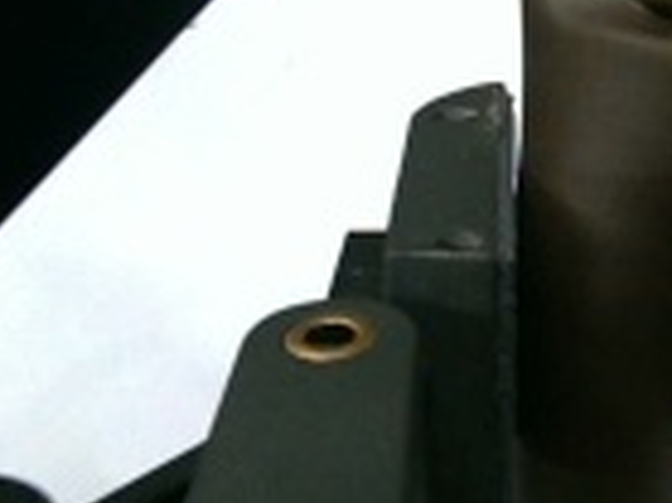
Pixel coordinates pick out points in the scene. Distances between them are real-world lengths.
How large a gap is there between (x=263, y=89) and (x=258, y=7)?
56mm

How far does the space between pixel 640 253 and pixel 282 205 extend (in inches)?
11.24

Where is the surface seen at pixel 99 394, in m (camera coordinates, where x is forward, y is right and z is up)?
(0.357, -0.073, -0.045)

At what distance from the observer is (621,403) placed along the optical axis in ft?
0.30

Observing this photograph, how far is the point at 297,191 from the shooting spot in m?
0.37

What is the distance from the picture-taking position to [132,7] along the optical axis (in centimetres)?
113.8

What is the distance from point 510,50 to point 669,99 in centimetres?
28.8

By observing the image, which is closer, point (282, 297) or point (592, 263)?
point (592, 263)

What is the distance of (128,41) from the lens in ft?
3.76

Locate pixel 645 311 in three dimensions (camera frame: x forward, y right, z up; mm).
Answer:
(89, 27, -5)

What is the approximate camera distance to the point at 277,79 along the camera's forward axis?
0.41m

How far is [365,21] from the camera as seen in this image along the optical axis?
413mm

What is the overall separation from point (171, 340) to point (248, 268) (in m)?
0.03

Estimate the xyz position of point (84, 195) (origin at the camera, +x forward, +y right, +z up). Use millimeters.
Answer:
(429, -95, 22)

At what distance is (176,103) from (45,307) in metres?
0.10

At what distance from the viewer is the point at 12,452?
14.20 inches

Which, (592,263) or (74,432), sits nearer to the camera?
(592,263)

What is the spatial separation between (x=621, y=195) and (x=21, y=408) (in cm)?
31.5

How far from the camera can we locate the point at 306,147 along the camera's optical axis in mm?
382

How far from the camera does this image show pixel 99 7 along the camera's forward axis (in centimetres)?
111.5
